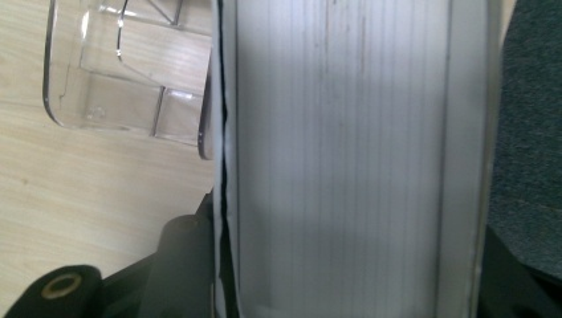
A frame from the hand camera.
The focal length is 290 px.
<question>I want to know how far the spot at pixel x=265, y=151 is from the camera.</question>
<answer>The camera's distance to the spot at pixel x=265, y=151 comes out to 6.5 cm.</answer>
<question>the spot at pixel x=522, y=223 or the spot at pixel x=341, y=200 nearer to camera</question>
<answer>Of the spot at pixel x=522, y=223 and the spot at pixel x=341, y=200, the lower depth value goes to the spot at pixel x=341, y=200.</answer>
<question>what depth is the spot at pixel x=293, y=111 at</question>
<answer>Along the camera's viewing axis, the spot at pixel x=293, y=111 is 6.3 cm out.</answer>
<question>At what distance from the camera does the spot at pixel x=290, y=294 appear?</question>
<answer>The spot at pixel x=290, y=294 sits 6.7 cm from the camera.</answer>
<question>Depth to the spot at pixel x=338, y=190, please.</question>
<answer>The spot at pixel x=338, y=190 appears at a camera distance of 6.4 cm.</answer>
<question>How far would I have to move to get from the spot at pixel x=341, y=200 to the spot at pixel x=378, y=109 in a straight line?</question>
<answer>The Euclidean distance from the spot at pixel x=341, y=200 to the spot at pixel x=378, y=109 measures 2.1 cm.</answer>
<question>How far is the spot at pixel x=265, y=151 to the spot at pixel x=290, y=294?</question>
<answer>The real-world distance between the spot at pixel x=265, y=151 and the spot at pixel x=290, y=294 is approximately 3.4 cm.</answer>
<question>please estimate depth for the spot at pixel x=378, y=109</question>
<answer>The estimated depth of the spot at pixel x=378, y=109 from the camera is 6.1 cm.</answer>
